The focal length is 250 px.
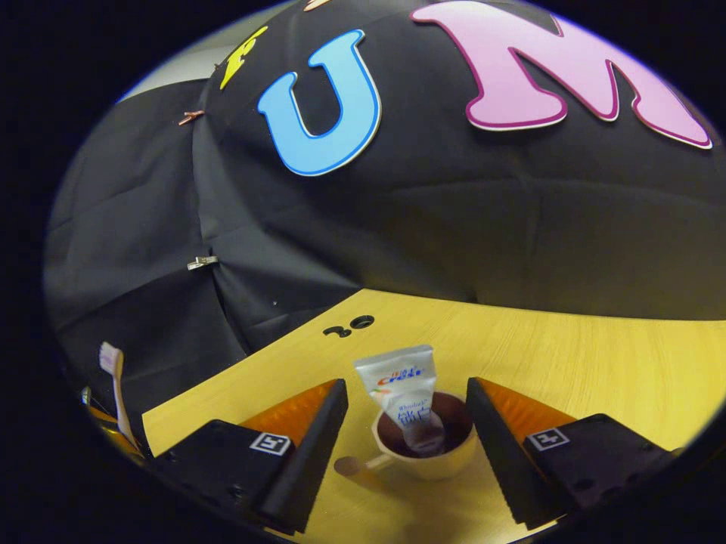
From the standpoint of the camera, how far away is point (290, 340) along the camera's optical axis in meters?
0.49

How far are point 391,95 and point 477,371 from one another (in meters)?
0.45

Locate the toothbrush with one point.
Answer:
(116,392)

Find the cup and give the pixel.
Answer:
[427, 465]

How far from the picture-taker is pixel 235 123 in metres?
0.49

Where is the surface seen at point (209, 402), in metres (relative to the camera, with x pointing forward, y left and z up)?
(0.316, 0.293, -0.261)

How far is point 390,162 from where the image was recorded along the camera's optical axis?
344 mm

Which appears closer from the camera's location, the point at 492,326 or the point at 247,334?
the point at 492,326

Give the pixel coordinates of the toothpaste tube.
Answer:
(400,392)

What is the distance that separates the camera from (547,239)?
0.857 ft

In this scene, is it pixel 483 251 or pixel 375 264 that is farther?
pixel 375 264

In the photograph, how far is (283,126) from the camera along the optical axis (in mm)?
395

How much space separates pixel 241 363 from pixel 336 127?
0.54 meters

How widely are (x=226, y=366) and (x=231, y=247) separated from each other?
504 millimetres

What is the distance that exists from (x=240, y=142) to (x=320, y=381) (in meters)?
0.69

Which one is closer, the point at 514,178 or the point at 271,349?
the point at 514,178

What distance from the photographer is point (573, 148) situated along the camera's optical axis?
0.16 m

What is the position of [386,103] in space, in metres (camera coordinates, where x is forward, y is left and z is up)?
(0.273, -0.022, 0.281)

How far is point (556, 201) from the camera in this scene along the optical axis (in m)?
0.22

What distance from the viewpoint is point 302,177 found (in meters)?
0.49
